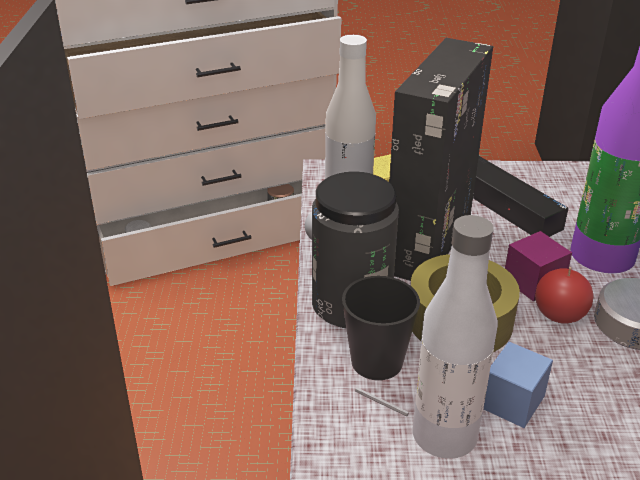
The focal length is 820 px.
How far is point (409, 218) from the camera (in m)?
0.89
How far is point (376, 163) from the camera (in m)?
1.10
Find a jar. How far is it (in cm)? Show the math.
Location: (350, 237)
Edges: (312, 250), (395, 250)
Apparent span = 395 - 312 = 83 px
True span: about 8.4 cm
Distance from the camera = focal length * true span / apparent span = 820 * 8.4 / 83 = 83.0 cm
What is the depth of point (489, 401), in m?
0.77
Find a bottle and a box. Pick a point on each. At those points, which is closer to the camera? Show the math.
Bottle: at (350, 114), depth: about 95.0 cm
Box: at (437, 148), depth: about 83.2 cm
Comparison: 83.2 < 95.0
Closer to the camera: box
